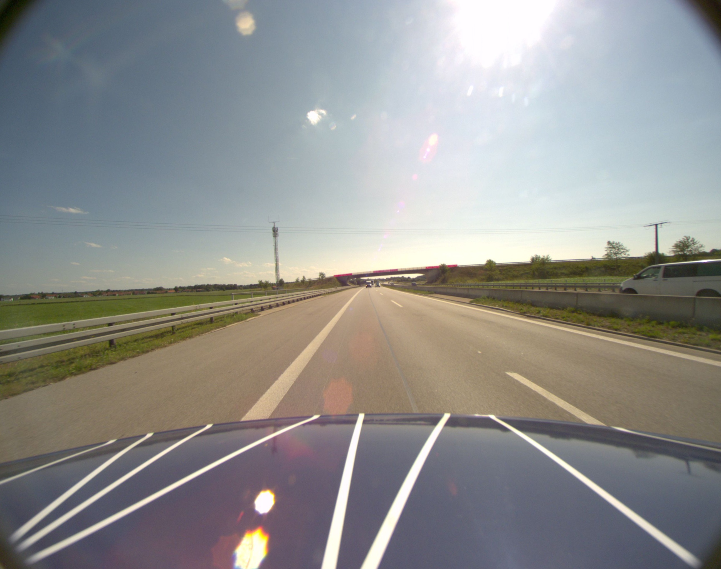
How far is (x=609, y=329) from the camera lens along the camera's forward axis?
7.56 metres

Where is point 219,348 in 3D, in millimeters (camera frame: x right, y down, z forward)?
(-3919, 1667, 6938)

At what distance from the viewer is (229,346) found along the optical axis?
7092 mm

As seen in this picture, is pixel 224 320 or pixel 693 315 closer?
pixel 693 315

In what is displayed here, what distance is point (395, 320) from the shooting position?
36.1 feet

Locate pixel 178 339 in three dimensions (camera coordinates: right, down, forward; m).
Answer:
(-5.53, 1.58, 7.65)

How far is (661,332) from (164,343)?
1367 cm

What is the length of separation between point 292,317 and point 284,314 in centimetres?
180

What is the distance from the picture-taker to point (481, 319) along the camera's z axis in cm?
1059

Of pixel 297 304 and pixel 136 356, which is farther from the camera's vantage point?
pixel 297 304

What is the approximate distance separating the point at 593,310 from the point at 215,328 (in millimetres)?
13884

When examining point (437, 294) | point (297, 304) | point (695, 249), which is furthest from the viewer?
point (695, 249)

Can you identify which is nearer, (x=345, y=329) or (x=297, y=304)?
(x=345, y=329)

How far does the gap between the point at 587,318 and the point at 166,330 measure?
44.4 ft

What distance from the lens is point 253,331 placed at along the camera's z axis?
9.43 metres

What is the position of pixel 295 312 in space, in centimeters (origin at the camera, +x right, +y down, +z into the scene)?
(-405, 152, 1546)

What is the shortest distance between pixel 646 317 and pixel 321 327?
1023 cm

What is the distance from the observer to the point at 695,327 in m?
6.31

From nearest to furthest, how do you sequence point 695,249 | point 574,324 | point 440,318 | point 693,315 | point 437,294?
point 693,315
point 574,324
point 440,318
point 437,294
point 695,249

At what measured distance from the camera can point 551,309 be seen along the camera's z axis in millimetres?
11145

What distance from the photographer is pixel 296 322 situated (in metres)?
11.0

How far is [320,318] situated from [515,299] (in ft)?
35.1

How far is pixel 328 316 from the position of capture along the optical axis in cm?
1298
